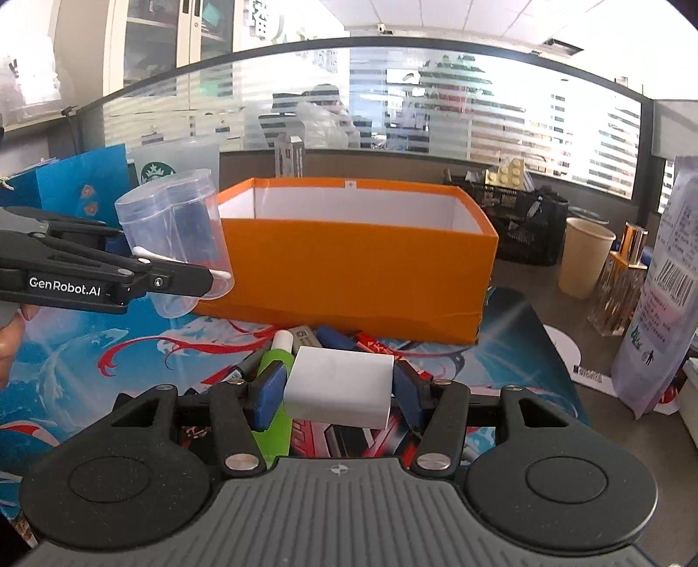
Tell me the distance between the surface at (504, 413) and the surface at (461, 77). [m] 0.564 m
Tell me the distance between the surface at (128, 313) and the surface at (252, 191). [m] 0.240 m
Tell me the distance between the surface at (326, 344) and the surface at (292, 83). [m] 0.513 m
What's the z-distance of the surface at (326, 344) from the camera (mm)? 264 mm
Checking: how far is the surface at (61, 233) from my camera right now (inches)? 5.9 in
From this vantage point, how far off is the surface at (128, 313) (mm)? 315 mm
